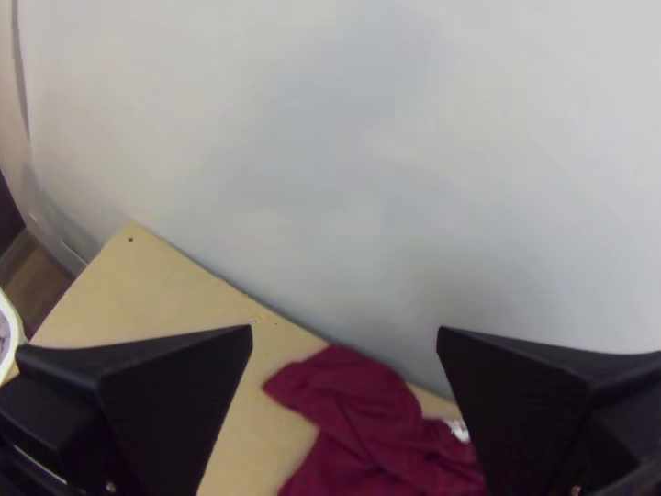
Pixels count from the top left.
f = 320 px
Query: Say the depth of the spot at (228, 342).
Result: About 9 centimetres.
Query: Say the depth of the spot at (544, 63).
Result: About 13 centimetres.
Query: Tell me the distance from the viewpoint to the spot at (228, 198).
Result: About 30 centimetres.
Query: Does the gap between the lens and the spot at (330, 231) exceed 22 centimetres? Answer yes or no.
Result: Yes.
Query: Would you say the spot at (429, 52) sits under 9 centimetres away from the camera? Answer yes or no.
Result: No.
